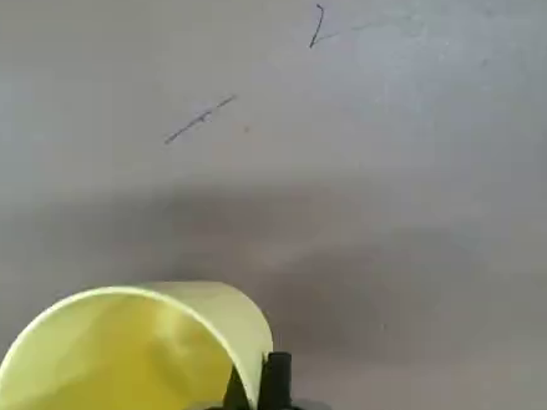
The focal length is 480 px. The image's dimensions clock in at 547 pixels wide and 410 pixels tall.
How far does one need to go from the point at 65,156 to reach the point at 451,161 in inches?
7.85

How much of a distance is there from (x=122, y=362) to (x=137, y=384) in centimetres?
1.1

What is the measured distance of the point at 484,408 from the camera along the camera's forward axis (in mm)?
252

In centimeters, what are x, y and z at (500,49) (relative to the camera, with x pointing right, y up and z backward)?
(10.9, 7.5, -22.6)

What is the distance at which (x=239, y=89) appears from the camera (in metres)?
0.243

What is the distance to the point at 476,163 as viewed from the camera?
0.235 m

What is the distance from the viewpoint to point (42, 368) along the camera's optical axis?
15.7cm

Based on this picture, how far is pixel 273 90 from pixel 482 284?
0.477 ft

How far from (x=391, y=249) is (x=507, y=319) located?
0.231 feet

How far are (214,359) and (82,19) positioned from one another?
180 mm

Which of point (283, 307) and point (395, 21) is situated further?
point (283, 307)

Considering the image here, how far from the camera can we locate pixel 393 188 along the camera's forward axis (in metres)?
0.241

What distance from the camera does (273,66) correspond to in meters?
0.239

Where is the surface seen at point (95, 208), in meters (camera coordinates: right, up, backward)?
(-0.095, -0.002, -0.260)

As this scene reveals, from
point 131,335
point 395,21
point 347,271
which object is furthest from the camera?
point 347,271

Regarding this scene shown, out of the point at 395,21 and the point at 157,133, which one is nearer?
the point at 395,21

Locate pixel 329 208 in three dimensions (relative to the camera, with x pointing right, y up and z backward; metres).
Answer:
(0.029, -0.002, -0.246)

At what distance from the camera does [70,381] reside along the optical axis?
0.169m

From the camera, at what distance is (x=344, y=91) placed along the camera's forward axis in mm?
237

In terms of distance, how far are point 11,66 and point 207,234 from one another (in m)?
0.134

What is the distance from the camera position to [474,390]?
0.251 meters

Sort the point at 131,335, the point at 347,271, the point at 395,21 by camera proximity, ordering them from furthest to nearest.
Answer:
the point at 347,271, the point at 395,21, the point at 131,335
